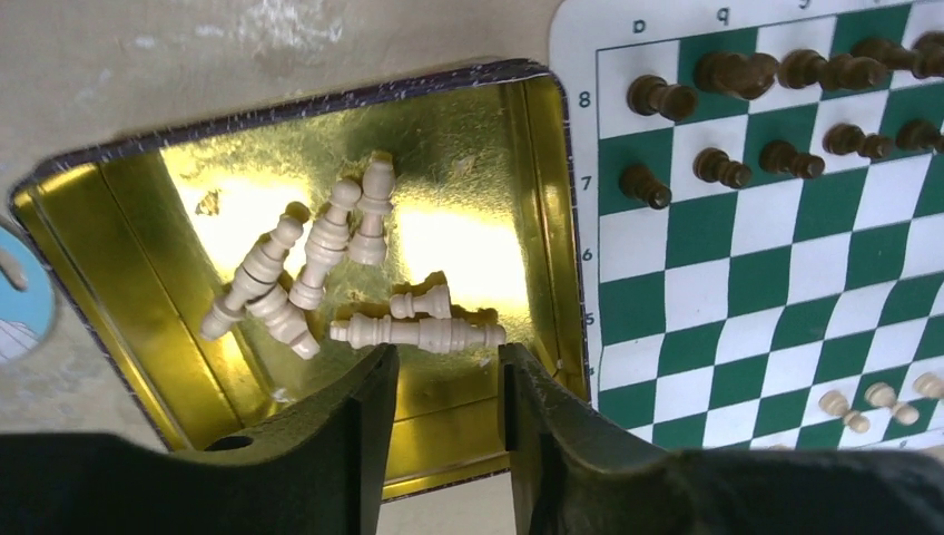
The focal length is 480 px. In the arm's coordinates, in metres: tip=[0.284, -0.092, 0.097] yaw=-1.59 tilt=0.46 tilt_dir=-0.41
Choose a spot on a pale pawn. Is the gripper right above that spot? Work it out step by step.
Pale pawn: at (328, 234)
Where the gripper would land: (429, 256)
Offset right in the picture: about -0.041 m
Offset up in the picture: about 0.019 m
Picture right, in the arm's axes = (cos(yaw), sin(yaw)) = (cos(-1.59), sin(-1.59)) = (-0.019, -1.000)
Picture up, in the arm's axes = (-sin(yaw), cos(yaw)) = (1.000, -0.019)
Move = offset right * picture right + offset up * picture up = -0.041 * (-0.019, -1.000) + 0.019 * (1.000, -0.019) = (0.020, 0.041) m
Goal = tip + move = (0.284, -0.092) + (0.020, 0.041) = (0.304, -0.051) m
Distance to move = sqrt(0.020^2 + 0.041^2) = 0.046 m
Lined up (within 0.02 m)? 0.046 >= 0.02, so no
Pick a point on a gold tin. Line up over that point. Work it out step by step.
Gold tin: at (146, 211)
Where the gripper would land: (429, 256)
Offset right in the picture: about -0.113 m
Offset up in the picture: about 0.028 m
Picture right, in the arm's axes = (cos(yaw), sin(yaw)) = (cos(-1.59), sin(-1.59)) = (-0.019, -1.000)
Picture up, in the arm's axes = (-sin(yaw), cos(yaw)) = (1.000, -0.019)
Move = offset right * picture right + offset up * picture up = -0.113 * (-0.019, -1.000) + 0.028 * (1.000, -0.019) = (0.030, 0.112) m
Goal = tip + move = (0.284, -0.092) + (0.030, 0.112) = (0.314, 0.020) m
Distance to move = sqrt(0.030^2 + 0.112^2) = 0.116 m
Lined up before moving (within 0.02 m)? 0.116 >= 0.02, so no
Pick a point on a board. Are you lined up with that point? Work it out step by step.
Board: at (765, 292)
Where the gripper would land: (429, 256)
Offset right in the picture: about 0.187 m
Offset up in the picture: about -0.033 m
Picture right, in the arm's axes = (cos(yaw), sin(yaw)) = (cos(-1.59), sin(-1.59)) = (-0.019, -1.000)
Picture up, in the arm's axes = (-sin(yaw), cos(yaw)) = (1.000, -0.019)
Move = offset right * picture right + offset up * picture up = 0.187 * (-0.019, -1.000) + (-0.033) * (1.000, -0.019) = (-0.037, -0.186) m
Goal = tip + move = (0.284, -0.092) + (-0.037, -0.186) = (0.247, -0.278) m
Distance to move = sqrt((-0.037)^2 + (-0.186)^2) = 0.190 m
Lined up (within 0.02 m)? 0.190 >= 0.02, so no
